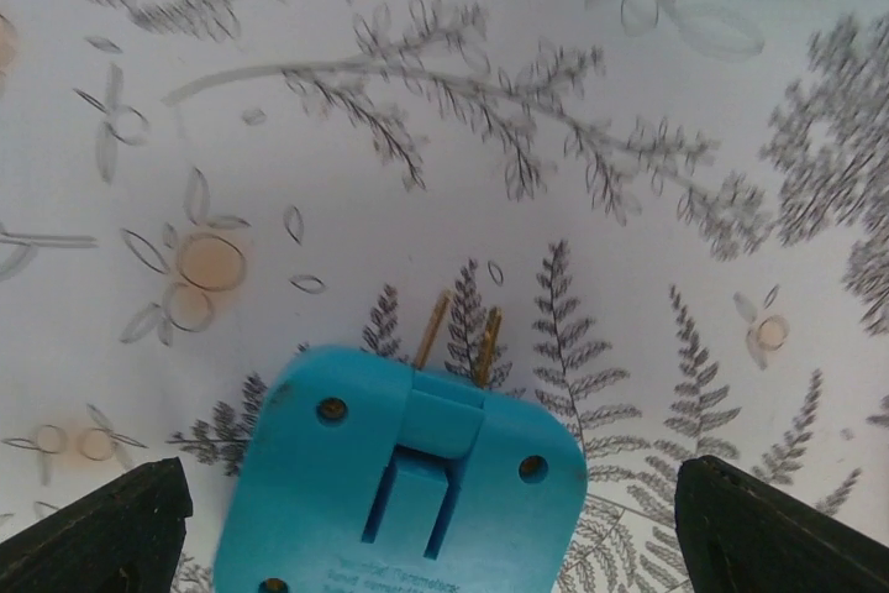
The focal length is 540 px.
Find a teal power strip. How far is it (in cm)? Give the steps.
Location: (410, 493)
Opposite edges: (242, 470), (585, 470)
Size in the image = 585 - 242 = 343 px
Real size ≈ 6.5 cm
Depth = focal length × real size / size in the image = 540 × 6.5 / 343 = 10.2 cm
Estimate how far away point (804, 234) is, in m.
0.121
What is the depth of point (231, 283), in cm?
10.7
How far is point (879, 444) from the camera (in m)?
0.130
